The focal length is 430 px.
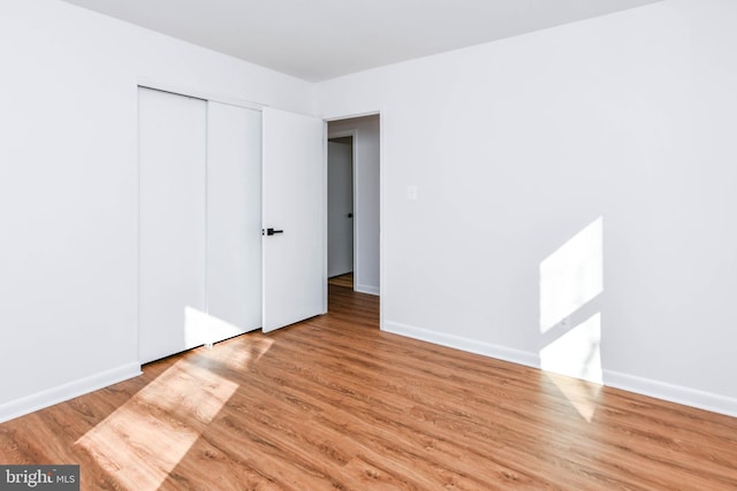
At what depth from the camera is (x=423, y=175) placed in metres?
3.76

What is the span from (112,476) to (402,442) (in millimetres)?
1356

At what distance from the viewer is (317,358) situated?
11.0ft

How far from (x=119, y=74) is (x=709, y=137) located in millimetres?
3766

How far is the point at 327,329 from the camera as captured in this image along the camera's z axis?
410 cm

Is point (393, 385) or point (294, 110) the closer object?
point (393, 385)

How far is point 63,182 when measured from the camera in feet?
8.63

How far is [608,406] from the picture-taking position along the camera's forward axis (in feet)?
8.56

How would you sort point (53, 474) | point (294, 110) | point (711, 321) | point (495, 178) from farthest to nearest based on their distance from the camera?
1. point (294, 110)
2. point (495, 178)
3. point (711, 321)
4. point (53, 474)

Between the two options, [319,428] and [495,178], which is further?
[495,178]

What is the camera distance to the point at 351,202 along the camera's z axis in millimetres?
7098

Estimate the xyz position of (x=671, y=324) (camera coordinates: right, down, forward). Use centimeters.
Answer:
(192, 50, 270)

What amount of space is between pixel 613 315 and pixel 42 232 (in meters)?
3.66

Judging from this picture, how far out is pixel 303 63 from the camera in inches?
151

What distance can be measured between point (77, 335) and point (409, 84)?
3.16 meters

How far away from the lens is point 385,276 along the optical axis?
13.4 feet

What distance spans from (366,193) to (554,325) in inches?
132

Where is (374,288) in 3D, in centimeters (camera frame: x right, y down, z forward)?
(9, 58, 582)

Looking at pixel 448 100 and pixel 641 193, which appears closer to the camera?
pixel 641 193

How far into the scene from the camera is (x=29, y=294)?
251 cm

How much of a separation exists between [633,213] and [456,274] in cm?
136

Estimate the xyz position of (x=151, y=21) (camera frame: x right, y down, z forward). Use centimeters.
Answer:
(-148, -153, 291)

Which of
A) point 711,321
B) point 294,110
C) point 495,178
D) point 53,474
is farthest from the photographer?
point 294,110
